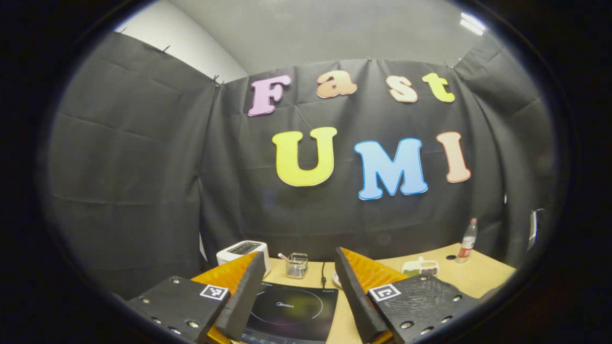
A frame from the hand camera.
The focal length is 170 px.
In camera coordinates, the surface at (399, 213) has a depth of 74.8 centimetres.
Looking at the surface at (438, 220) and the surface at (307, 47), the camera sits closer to the surface at (438, 220).
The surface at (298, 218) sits 84.4 centimetres from the camera.
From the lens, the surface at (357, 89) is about 91.0 centimetres away.
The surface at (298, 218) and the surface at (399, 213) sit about 51.9 centimetres from each other.
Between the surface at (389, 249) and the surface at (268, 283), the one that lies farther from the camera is the surface at (389, 249).
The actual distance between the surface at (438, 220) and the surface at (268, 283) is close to 88.0 centimetres.
